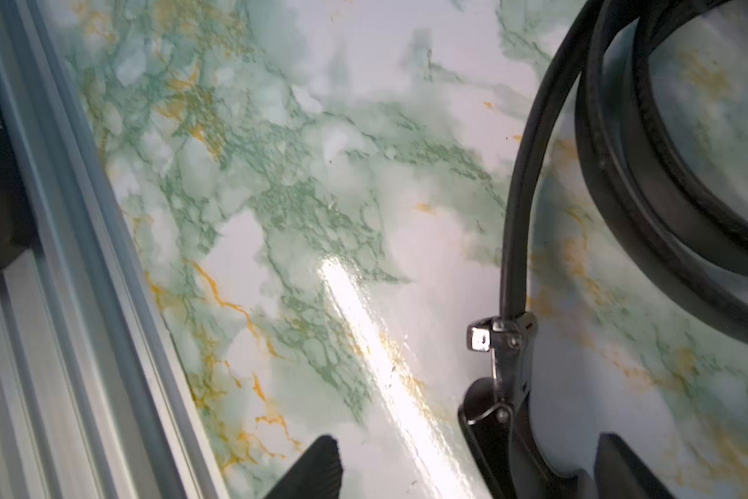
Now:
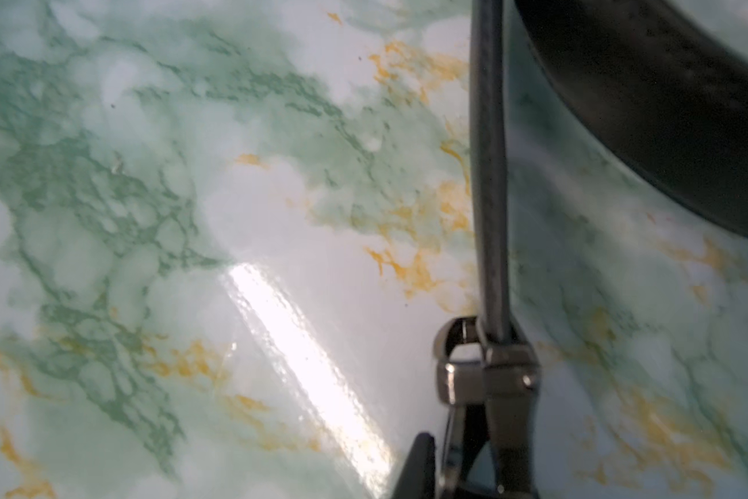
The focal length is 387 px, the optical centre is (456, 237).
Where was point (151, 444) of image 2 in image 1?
[348, 401]
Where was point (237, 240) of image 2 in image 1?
[412, 265]
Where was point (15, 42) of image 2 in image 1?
[268, 113]
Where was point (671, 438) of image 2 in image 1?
[742, 460]
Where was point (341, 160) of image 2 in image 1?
[489, 214]
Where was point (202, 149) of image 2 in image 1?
[389, 197]
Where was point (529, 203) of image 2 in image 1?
[635, 261]
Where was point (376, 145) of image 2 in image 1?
hidden
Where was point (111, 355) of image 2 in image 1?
[324, 336]
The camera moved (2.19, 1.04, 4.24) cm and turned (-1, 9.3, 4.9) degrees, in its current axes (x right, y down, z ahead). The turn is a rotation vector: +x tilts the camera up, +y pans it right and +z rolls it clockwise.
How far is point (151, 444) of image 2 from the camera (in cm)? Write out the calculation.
Same point in image 1: (348, 401)
Lens distortion: small, but non-square pixels can throw off triangulation
Depth ~ 10.9 cm
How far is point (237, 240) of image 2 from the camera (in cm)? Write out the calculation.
Same point in image 1: (412, 265)
Lens distortion: small
Without the rotation = (412, 265) rotated by (1, -9.3, -4.9) degrees = (349, 266)
Shift in x = 349 - 237 = 112 px
Pixels from centre = 349 - 456 = -107 px
Depth = (focal length * move right - pixels from centre * move ahead) / shift = (387 * 2.19 - (-107) * 4.24) / 112 = (847.53 - (-453.68)) / 112 = 1301.21 / 112 = 11.6 cm
